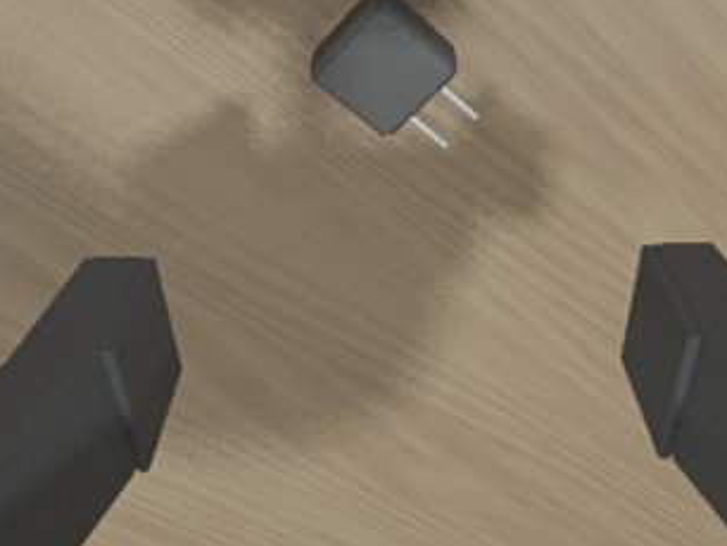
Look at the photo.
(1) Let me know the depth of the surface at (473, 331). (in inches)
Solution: 10.8 inches.
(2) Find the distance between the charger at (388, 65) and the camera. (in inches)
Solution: Maybe 7.3 inches.
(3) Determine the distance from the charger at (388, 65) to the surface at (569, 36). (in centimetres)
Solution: Around 5.7 centimetres, point to point.
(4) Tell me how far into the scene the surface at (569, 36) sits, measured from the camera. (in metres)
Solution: About 0.198 metres.
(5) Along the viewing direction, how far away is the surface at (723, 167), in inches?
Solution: 8.9 inches, roughly.
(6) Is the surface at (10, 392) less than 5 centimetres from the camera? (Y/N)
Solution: N
